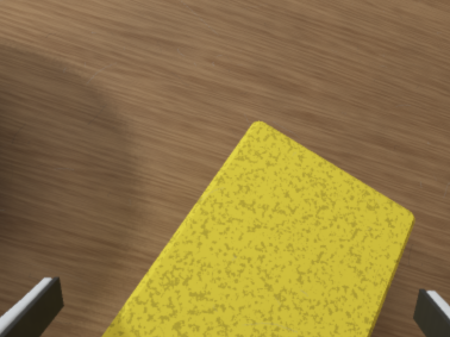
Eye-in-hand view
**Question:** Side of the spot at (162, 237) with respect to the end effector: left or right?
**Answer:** Looks like left.

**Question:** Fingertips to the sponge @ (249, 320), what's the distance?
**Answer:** The fingertips are 0.018 m from the sponge @ (249, 320).

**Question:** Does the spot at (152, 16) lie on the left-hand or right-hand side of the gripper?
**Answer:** Hmm, left.

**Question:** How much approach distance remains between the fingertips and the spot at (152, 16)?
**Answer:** Roughly 0.140 m ahead of the tips.

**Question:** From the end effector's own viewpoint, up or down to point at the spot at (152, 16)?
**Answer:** The gripper should go up.

